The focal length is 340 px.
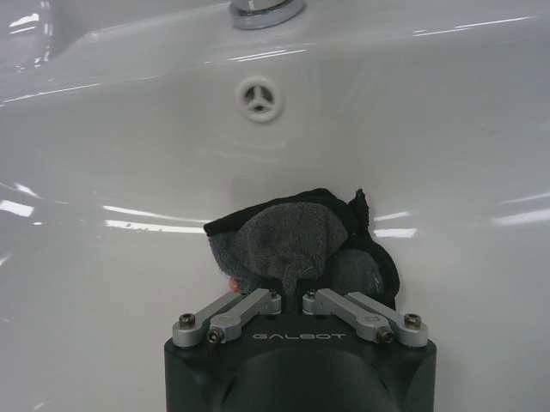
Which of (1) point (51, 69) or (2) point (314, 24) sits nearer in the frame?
(2) point (314, 24)

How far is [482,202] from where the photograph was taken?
8.01 inches

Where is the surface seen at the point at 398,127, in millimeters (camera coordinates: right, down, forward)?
(74, -47, 195)

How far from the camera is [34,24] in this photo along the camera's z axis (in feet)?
0.901

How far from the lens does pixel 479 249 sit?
0.200 meters

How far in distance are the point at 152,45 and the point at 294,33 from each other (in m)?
0.112

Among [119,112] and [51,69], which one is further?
[51,69]

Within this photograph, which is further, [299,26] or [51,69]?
[51,69]

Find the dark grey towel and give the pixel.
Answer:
(289, 241)

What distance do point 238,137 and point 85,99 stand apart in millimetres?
110

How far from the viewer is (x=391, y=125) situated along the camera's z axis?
0.195m

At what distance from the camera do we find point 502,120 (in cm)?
18.0

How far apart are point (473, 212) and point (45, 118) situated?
11.72 inches

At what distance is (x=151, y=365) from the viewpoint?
0.217m

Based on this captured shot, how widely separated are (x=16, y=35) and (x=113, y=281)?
0.725 ft

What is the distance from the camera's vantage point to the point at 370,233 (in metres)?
0.224

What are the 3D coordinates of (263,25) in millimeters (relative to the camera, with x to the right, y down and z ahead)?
(-4, -116, 210)

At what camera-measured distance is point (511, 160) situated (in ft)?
0.626
